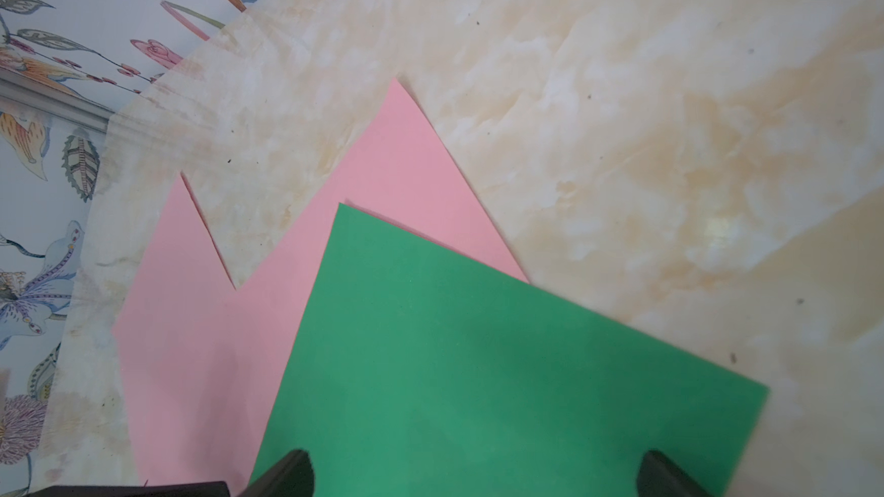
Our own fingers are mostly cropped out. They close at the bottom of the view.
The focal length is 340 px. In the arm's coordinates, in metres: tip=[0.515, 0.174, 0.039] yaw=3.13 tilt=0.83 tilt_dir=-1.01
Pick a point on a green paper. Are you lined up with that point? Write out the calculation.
Green paper: at (474, 404)
Where the gripper would land if lowered straight down: (513, 455)
Error right in the picture ≈ -0.016 m
Error up in the picture ≈ 0.015 m
Picture right, in the arm's axes = (cos(yaw), sin(yaw)) = (cos(3.13), sin(3.13)) = (-1.000, 0.012)
Picture up, in the arm's axes = (-sin(yaw), cos(yaw)) = (-0.012, -1.000)
Move = error right · picture right + error up · picture up = -0.016 · (-1.000, 0.012) + 0.015 · (-0.012, -1.000) = (0.016, -0.015) m
Target = tip + move = (0.515, 0.174) + (0.016, -0.015) = (0.531, 0.159) m
Length of the move = √(0.016² + (-0.015)²) = 0.022 m
Lined up (within 0.02 m)? 0.022 ≥ 0.02, so no
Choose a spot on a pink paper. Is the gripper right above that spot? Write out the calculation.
Pink paper: at (204, 339)
Where the gripper would land if lowered straight down: (513, 455)
Error right in the picture ≈ -0.248 m
Error up in the picture ≈ 0.040 m
Picture right, in the arm's axes = (cos(yaw), sin(yaw)) = (cos(3.13), sin(3.13)) = (-1.000, 0.012)
Picture up, in the arm's axes = (-sin(yaw), cos(yaw)) = (-0.012, -1.000)
Move = error right · picture right + error up · picture up = -0.248 · (-1.000, 0.012) + 0.040 · (-0.012, -1.000) = (0.248, -0.043) m
Target = tip + move = (0.515, 0.174) + (0.248, -0.043) = (0.763, 0.131) m
Length of the move = √(0.248² + (-0.043)²) = 0.252 m
Lined up (within 0.02 m)? 0.252 ≥ 0.02, so no
